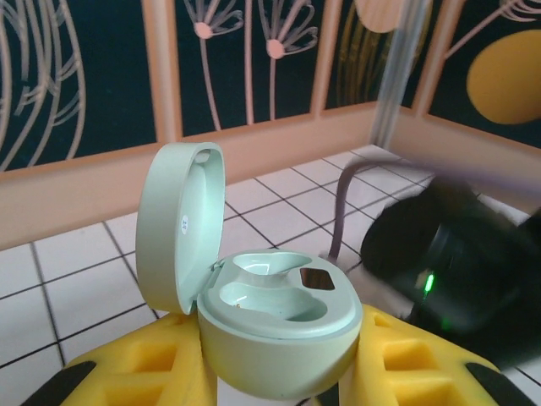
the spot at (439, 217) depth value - 16.7 centimeters
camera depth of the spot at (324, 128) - 79.4 centimeters
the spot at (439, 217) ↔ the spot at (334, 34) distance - 62.2 centimeters
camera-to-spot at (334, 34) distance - 67.6 centimeters
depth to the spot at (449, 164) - 81.8 centimeters
